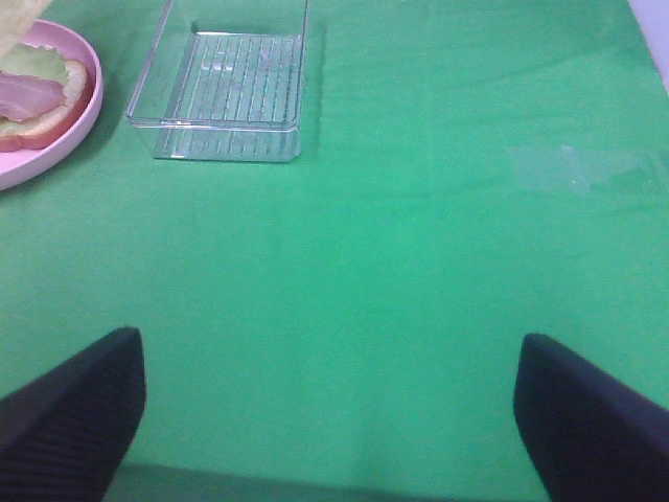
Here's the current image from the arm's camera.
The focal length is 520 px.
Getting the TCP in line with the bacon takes 242 millimetres left and 22 millimetres up.
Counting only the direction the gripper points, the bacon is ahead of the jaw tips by 346 millimetres.
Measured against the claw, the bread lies left.
